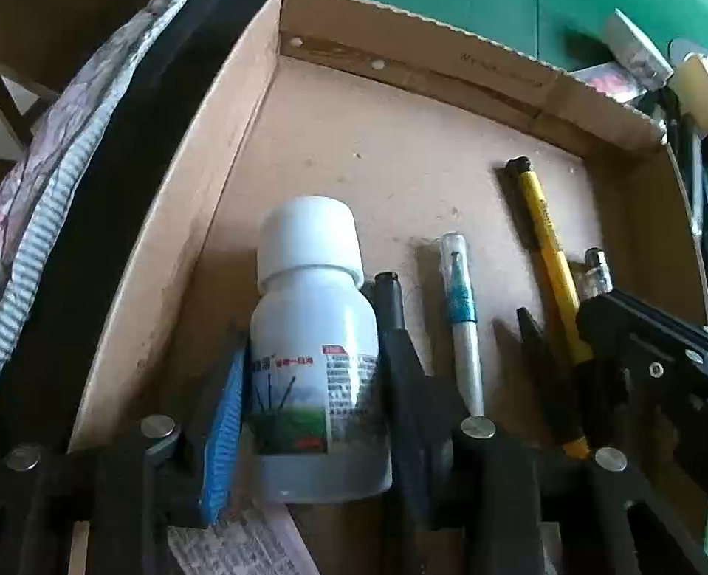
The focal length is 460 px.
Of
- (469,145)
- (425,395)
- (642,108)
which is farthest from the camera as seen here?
(642,108)

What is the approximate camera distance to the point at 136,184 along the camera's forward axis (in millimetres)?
145

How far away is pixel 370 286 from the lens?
0.494 feet

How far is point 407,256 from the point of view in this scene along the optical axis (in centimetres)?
15.9

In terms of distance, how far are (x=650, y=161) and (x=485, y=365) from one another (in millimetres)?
145

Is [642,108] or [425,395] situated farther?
[642,108]

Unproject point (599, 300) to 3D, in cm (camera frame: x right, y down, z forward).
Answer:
(8.6, 0.6, 14.3)

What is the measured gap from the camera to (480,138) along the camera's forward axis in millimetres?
188

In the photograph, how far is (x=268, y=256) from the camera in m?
0.116

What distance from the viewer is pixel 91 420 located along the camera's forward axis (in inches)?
3.45

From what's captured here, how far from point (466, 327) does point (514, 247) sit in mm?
47

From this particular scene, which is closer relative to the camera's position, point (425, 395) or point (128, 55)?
point (425, 395)

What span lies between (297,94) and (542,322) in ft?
0.436

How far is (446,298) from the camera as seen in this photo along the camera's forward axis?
157mm

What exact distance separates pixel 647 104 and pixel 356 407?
28.3 cm

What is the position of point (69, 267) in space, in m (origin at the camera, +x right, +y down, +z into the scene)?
(-0.093, -0.005, 0.130)

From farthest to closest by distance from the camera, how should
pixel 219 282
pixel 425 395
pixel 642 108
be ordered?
pixel 642 108 → pixel 219 282 → pixel 425 395

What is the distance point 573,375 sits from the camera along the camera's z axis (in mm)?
157

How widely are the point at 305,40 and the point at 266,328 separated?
0.436 ft

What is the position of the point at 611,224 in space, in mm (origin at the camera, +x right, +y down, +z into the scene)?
(126, -27, 195)

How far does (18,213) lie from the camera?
124mm

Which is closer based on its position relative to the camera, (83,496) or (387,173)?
(83,496)

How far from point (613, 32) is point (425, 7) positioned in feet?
0.456
